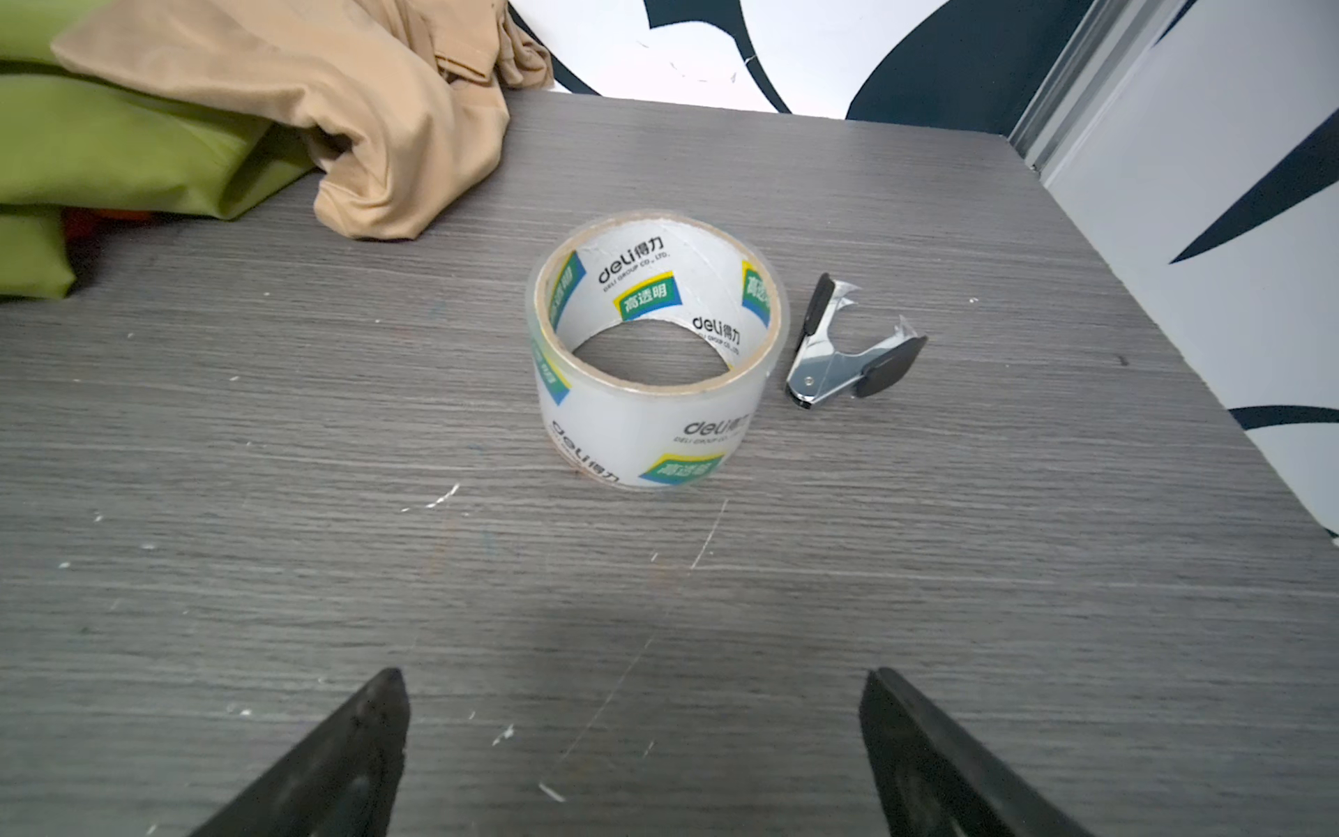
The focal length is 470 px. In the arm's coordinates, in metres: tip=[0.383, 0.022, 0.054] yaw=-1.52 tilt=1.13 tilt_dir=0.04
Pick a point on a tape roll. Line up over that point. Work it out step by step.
Tape roll: at (644, 266)
Spot straight below the gripper: (630, 722)
Gap right in the picture ≈ 0.002 m
Gap up in the picture ≈ 0.147 m
Picture right, in the arm's axes = (cos(yaw), sin(yaw)) = (cos(-1.52), sin(-1.52)) = (0.051, -0.999)
Picture up, in the arm's axes = (-sin(yaw), cos(yaw)) = (0.999, 0.051)
Move = gap right * picture right + gap up * picture up = 0.002 * (0.051, -0.999) + 0.147 * (0.999, 0.051) = (0.147, 0.005) m
Goal = tip + move = (0.383, 0.022) + (0.147, 0.005) = (0.530, 0.027) m
Length of the move = sqrt(0.147^2 + 0.005^2) = 0.147 m
Already lined up (within 0.02 m)? 0.147 >= 0.02, so no
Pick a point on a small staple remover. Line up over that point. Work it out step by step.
Small staple remover: at (825, 370)
Spot straight below the gripper: (630, 722)
Gap right in the picture ≈ 0.077 m
Gap up in the picture ≈ 0.113 m
Picture right, in the arm's axes = (cos(yaw), sin(yaw)) = (cos(-1.52), sin(-1.52)) = (0.051, -0.999)
Picture up, in the arm's axes = (-sin(yaw), cos(yaw)) = (0.999, 0.051)
Move = gap right * picture right + gap up * picture up = 0.077 * (0.051, -0.999) + 0.113 * (0.999, 0.051) = (0.117, -0.071) m
Goal = tip + move = (0.383, 0.022) + (0.117, -0.071) = (0.500, -0.049) m
Length of the move = sqrt(0.117^2 + (-0.071)^2) = 0.137 m
Already lined up (within 0.02 m)? 0.137 >= 0.02, so no
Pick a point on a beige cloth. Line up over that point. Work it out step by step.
Beige cloth: at (341, 68)
Spot straight below the gripper: (630, 722)
Gap right in the picture ≈ -0.135 m
Gap up in the picture ≈ 0.231 m
Picture right, in the arm's axes = (cos(yaw), sin(yaw)) = (cos(-1.52), sin(-1.52)) = (0.051, -0.999)
Picture up, in the arm's axes = (-sin(yaw), cos(yaw)) = (0.999, 0.051)
Move = gap right * picture right + gap up * picture up = -0.135 * (0.051, -0.999) + 0.231 * (0.999, 0.051) = (0.224, 0.147) m
Goal = tip + move = (0.383, 0.022) + (0.224, 0.147) = (0.607, 0.169) m
Length of the move = sqrt(0.224^2 + 0.147^2) = 0.268 m
Already lined up (within 0.02 m)? 0.268 >= 0.02, so no
